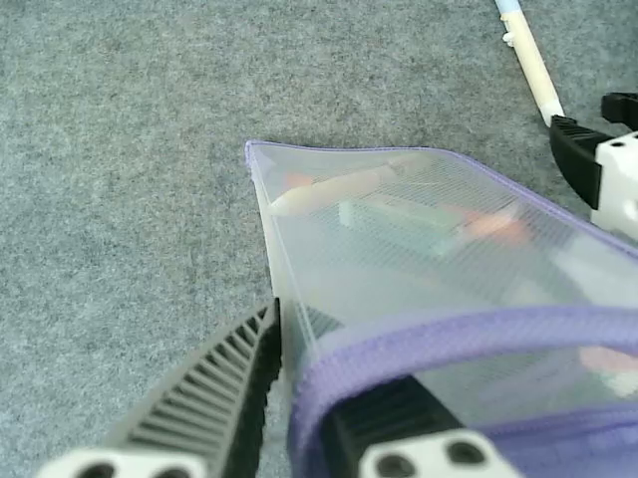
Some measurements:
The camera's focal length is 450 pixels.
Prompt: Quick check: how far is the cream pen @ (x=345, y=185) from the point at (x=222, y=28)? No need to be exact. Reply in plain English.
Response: Measured in 3D, the distance from the cream pen @ (x=345, y=185) to the point at (x=222, y=28) is 6 in.

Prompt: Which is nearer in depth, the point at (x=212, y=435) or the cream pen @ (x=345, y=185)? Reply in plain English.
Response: Between the cream pen @ (x=345, y=185) and the point at (x=212, y=435), the nearer to the camera turns out to be the point at (x=212, y=435).

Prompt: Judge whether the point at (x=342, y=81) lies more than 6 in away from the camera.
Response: yes

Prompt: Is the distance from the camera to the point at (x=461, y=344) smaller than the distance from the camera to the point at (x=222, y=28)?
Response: yes

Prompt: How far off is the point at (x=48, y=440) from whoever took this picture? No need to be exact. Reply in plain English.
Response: From the viewpoint of this photo, the point at (x=48, y=440) is 10 in away.

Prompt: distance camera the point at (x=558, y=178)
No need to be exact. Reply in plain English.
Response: The camera depth at the point at (x=558, y=178) is 11 in.

